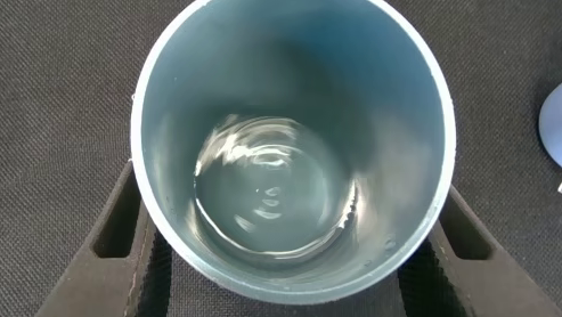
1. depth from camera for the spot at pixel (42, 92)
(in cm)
17.6cm.
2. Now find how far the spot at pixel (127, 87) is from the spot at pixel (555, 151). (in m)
0.217m.
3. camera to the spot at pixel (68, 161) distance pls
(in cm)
17.3cm.
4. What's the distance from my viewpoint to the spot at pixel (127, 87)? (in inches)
7.2in.
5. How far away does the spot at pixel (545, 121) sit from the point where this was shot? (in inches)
7.8in.
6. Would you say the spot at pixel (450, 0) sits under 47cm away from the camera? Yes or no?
Yes.
